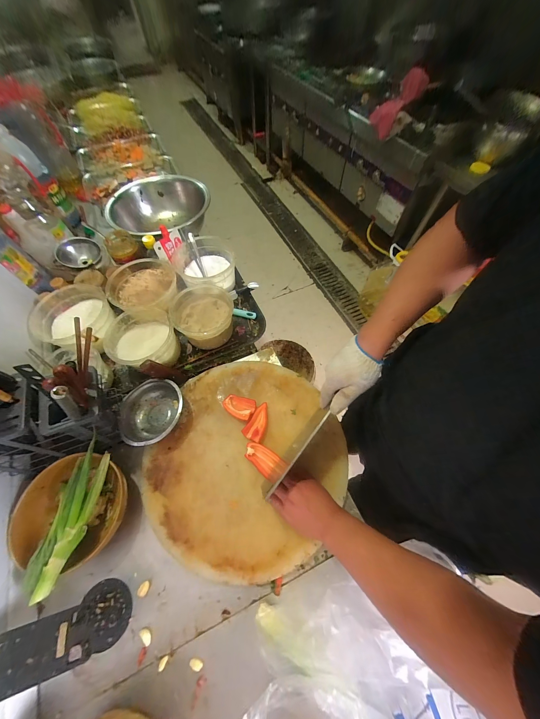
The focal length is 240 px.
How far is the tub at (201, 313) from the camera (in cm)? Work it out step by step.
Opposite edges: (202, 285), (202, 349)
Real span: about 17.2 cm
Span in the image = 349 - 285 = 64 px
Distance from the camera = focal length * real span / span in the image = 240 * 17.2 / 64 = 64.5 cm
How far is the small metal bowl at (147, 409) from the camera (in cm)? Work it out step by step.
Opposite edges: (151, 379), (151, 445)
Real span: about 14.4 cm
Span in the image = 445 - 379 = 66 px
Distance from the camera = focal length * real span / span in the image = 240 * 14.4 / 66 = 52.4 cm
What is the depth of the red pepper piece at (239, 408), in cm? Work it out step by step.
Opposite edges: (222, 402), (254, 412)
Real span: about 7.5 cm
Span in the image = sqrt((254 - 222)^2 + (412 - 402)^2) = 34 px
Distance from the camera = focal length * real span / span in the image = 240 * 7.5 / 34 = 52.9 cm
